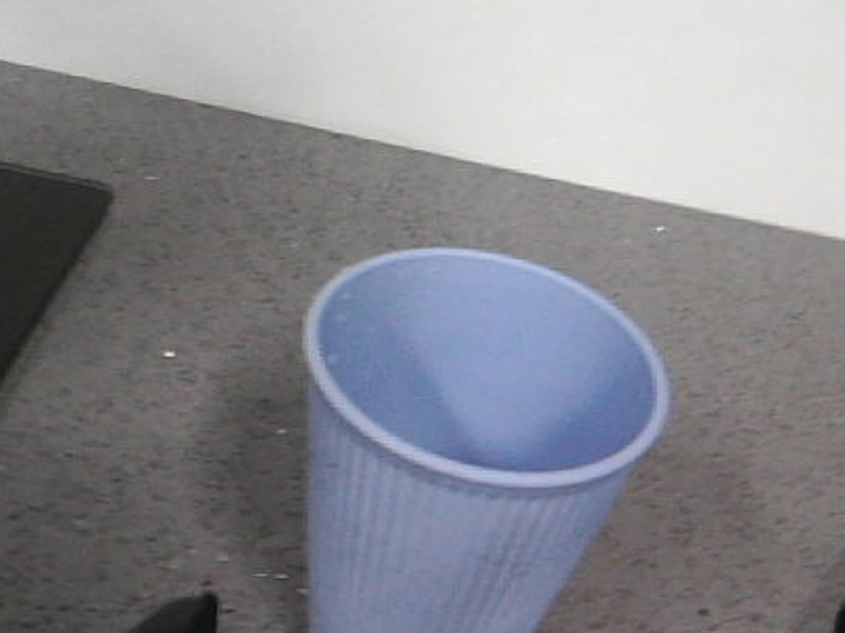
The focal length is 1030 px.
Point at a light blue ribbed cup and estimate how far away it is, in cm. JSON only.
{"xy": [472, 477], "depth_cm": 19.8}
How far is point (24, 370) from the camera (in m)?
0.338
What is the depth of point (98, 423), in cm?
32.9
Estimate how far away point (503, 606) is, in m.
0.233
